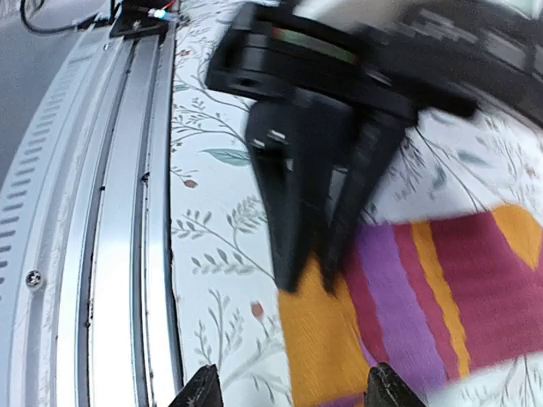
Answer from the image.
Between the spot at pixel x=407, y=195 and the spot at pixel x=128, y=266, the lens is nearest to the spot at pixel x=128, y=266.
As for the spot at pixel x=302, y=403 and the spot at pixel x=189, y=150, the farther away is the spot at pixel x=189, y=150.
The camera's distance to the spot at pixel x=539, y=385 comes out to 5 inches.
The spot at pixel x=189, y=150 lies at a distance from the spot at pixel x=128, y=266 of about 3 inches.
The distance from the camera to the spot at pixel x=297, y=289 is 5 inches.
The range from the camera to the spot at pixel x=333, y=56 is 4 inches.
